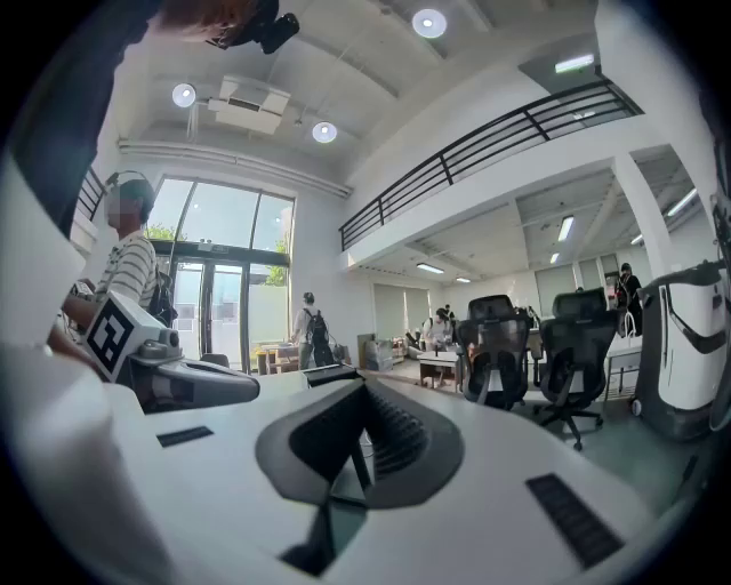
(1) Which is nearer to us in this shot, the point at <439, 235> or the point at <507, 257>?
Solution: The point at <439, 235> is closest.
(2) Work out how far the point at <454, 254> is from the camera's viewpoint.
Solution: It's roughly 13.4 feet from the lens.
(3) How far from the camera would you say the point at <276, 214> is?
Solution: I'd say 12.7 feet.
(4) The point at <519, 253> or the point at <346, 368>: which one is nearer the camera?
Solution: The point at <346, 368>, by the look of it.
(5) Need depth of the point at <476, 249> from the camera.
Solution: The depth is 12.3 feet.
